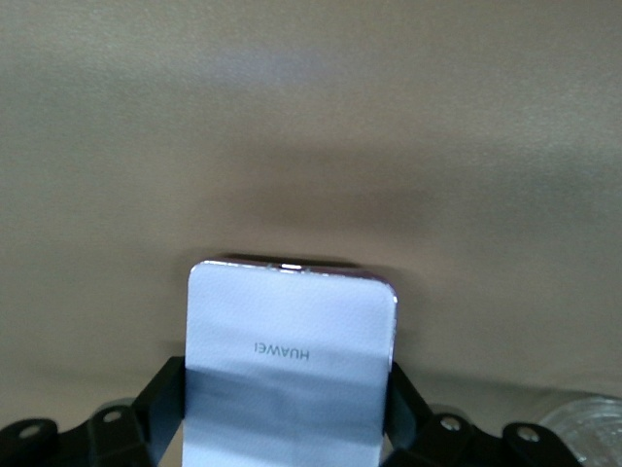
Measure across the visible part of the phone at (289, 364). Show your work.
Physical size ≈ 7.4 cm
Edge pixels: (185, 361), (390, 367)
Size in pixels = sqrt((390 - 185)^2 + (367 - 361)^2) = 205 px
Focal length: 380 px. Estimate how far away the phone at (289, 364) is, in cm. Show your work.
Distance from the camera = focal length * physical size / size in pixels = 380 * 7.4 / 205 = 13.7 cm
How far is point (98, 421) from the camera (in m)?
0.105
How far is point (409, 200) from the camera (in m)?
0.138
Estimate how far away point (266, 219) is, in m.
0.143
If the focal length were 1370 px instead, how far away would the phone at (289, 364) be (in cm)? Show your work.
Distance from the camera = focal length * physical size / size in pixels = 1370 * 7.4 / 205 = 49.5 cm
